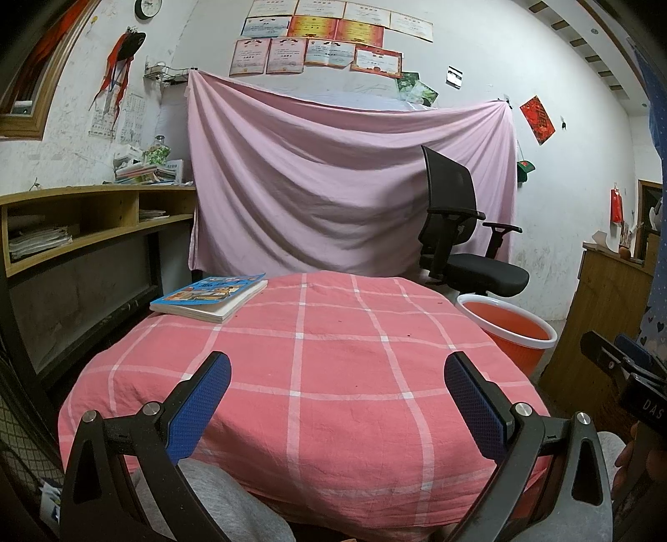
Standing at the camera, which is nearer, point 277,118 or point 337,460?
point 337,460

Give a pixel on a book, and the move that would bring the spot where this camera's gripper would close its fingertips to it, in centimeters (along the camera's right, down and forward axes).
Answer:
(209, 297), offset (-18.7, -1.0, 21.8)

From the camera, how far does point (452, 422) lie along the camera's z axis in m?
0.18

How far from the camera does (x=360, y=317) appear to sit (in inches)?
14.55

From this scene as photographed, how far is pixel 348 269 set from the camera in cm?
126.2

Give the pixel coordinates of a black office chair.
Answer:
(459, 238)

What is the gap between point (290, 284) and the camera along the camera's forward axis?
503mm

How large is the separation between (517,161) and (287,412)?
1.77m

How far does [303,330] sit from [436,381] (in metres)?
0.17

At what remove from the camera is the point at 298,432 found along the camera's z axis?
0.17m

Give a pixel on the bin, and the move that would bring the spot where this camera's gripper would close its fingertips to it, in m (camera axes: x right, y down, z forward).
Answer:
[507,334], offset (0.313, 0.061, 0.250)

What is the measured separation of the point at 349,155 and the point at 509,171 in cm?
98.8

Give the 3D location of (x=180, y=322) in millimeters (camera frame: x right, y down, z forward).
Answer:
(-207, 56, 296)

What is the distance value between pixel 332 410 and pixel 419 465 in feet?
0.29

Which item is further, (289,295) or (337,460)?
(289,295)

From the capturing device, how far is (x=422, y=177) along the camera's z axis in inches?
46.52

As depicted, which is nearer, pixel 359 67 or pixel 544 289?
pixel 359 67

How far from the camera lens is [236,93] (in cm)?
92.5

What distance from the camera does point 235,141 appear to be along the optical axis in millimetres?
1006

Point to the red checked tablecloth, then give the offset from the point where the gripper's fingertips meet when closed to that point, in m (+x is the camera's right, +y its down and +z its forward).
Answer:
(300, 367), offset (-0.035, 0.054, 0.121)

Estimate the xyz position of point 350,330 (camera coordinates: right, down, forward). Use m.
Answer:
(0.020, 0.064, 0.330)
